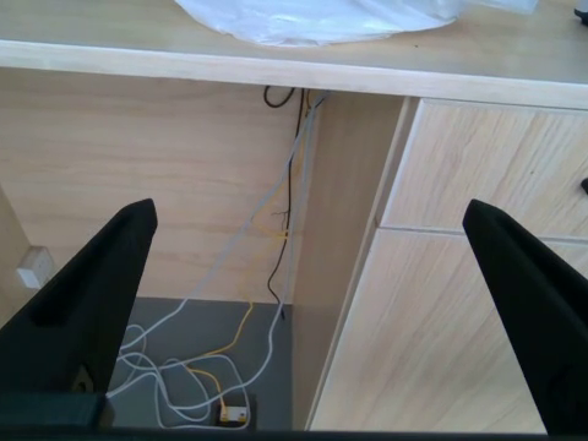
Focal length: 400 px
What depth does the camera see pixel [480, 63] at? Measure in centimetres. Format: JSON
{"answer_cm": 29.6}
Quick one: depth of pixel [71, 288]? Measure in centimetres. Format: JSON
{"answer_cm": 8.7}
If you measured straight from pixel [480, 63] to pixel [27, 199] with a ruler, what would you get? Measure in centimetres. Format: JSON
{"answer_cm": 104.0}
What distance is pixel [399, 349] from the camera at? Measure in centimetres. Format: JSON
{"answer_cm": 51.0}
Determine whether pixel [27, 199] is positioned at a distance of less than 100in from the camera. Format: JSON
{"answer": true}
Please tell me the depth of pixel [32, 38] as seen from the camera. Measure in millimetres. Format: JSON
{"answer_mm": 257}
